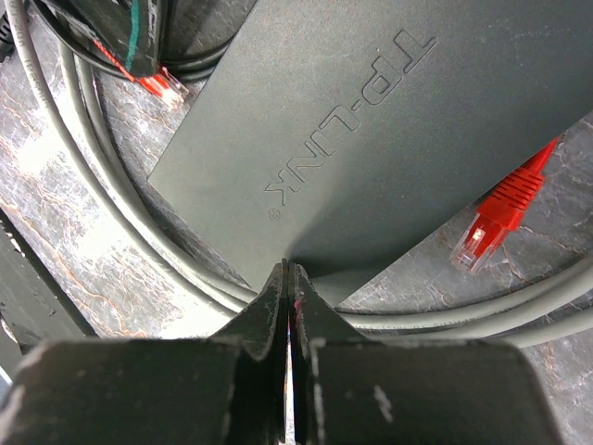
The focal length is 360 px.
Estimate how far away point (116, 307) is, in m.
0.24
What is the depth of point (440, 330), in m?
0.16
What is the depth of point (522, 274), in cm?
14.8
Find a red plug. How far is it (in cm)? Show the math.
Position in the image: (501, 213)
Endpoints: (457, 267), (556, 146)
Size in the image = √((556 − 457)² + (267 − 146)²) = 156 px
Physical size ≈ 5.9 cm
Distance from the camera = focal length × physical size / size in the image = 360 × 5.9 / 156 = 13.6 cm
